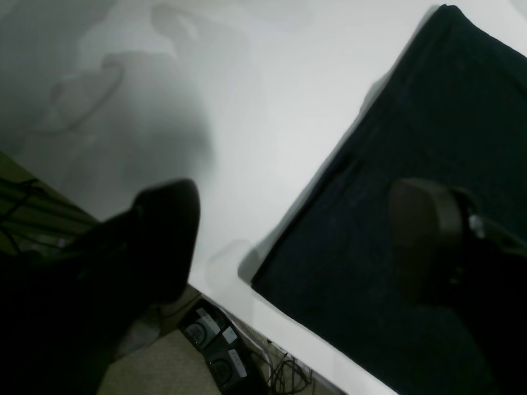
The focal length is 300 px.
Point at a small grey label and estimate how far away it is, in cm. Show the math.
Pixel: (233, 353)
Edges: (231, 349), (244, 376)
Size in the image = √((244 − 231)² + (376 − 349)²) = 30 px
Physical size ≈ 7.9 cm
Depth = focal length × physical size ÷ size in the image = 300 × 7.9 ÷ 30 = 79.0 cm
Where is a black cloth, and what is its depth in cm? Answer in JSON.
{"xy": [475, 124], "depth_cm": 27.3}
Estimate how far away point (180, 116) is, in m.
0.250
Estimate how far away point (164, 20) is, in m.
0.268
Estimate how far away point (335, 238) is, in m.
0.239
